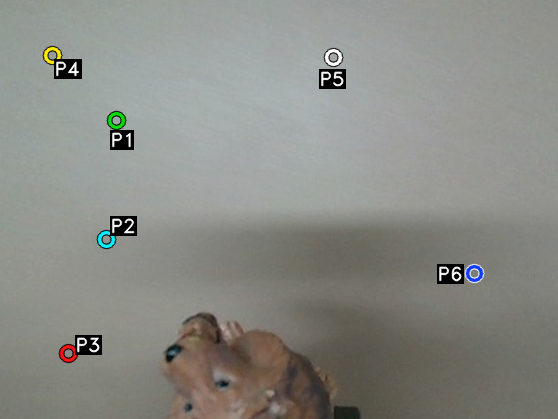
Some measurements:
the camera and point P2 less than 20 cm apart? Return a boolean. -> False
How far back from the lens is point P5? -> 26.9 cm
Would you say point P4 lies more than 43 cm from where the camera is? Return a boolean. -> False
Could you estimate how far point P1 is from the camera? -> 27.7 cm
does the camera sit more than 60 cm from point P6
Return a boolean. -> False
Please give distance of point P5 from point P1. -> 10.9 cm
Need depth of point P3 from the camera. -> 28.8 cm
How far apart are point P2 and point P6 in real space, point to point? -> 18.4 cm
